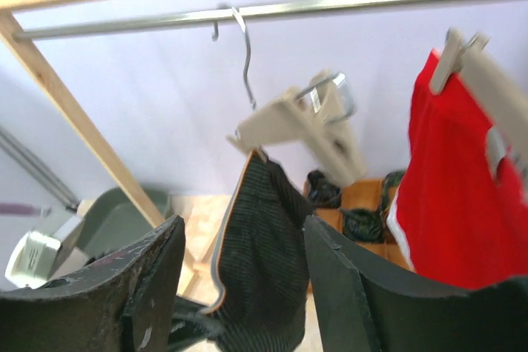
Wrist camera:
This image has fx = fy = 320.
Are the fingertips left or right of the beige clip near (x=450, y=66) from this viewpoint? left
Which direction on screen, down or up, brings the beige clip near (x=450, y=66) to the cloth near (x=474, y=237)? down
To narrow the gripper's gap from the cloth near (x=474, y=237), is a move to the left or to the right needed? right
